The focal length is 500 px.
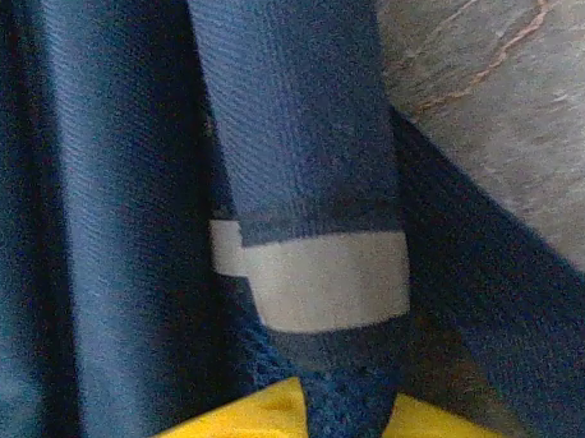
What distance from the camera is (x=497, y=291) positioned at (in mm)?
80

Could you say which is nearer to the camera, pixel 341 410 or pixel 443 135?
pixel 341 410

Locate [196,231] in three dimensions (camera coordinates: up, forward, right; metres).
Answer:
(-0.002, 0.097, -0.018)

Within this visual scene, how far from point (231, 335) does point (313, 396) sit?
3.8 cm

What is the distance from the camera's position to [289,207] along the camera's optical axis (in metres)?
0.06

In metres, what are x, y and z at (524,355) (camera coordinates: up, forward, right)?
(-0.022, 0.077, 0.037)

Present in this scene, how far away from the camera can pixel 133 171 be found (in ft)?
0.30

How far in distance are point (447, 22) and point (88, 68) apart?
0.07 metres

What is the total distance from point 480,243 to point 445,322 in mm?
16

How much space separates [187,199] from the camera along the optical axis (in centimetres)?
9.6

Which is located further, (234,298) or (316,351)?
(234,298)

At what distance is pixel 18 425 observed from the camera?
12.9cm

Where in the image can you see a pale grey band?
(316, 276)

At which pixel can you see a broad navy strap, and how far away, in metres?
(290, 78), 0.062 metres

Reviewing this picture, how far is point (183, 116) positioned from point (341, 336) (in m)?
0.06

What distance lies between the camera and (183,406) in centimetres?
9.5

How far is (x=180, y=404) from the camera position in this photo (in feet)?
0.31

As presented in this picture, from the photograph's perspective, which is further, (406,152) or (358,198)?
(406,152)

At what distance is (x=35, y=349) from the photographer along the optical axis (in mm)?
128
